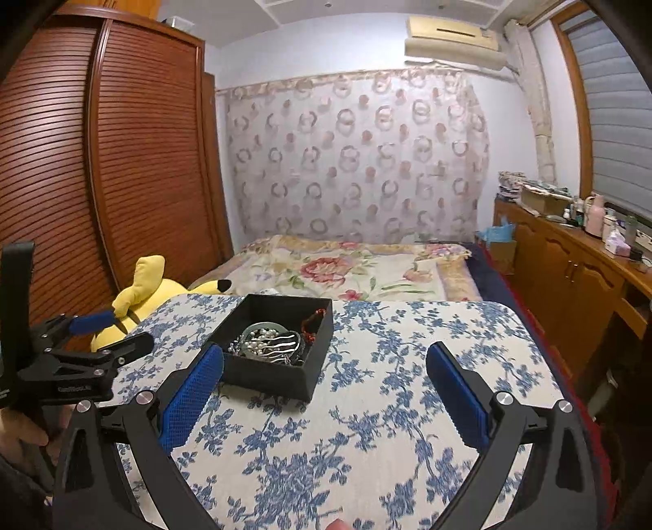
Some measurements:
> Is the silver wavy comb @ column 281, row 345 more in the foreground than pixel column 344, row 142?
Yes.
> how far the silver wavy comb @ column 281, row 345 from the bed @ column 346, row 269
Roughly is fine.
Close to 0.9 m.
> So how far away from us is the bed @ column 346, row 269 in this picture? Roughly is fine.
The bed @ column 346, row 269 sits about 1.2 m away.
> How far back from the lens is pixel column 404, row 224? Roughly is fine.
It's 2.1 m away.
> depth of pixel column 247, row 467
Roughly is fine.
0.2 m.
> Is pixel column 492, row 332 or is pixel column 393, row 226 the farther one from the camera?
That would be pixel column 393, row 226.
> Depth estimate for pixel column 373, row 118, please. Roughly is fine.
Depth: 1.7 m.
